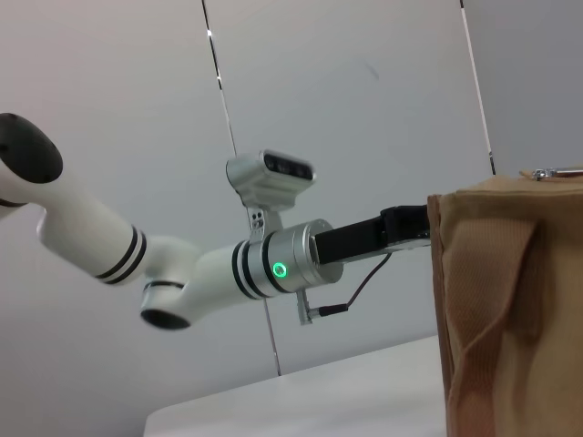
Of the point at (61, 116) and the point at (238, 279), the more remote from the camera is the point at (61, 116).
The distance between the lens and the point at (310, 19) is 869 millimetres.
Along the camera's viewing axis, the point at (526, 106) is 806 millimetres out.
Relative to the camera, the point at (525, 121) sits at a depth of 817 millimetres.
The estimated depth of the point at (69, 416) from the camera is 779 millimetres.
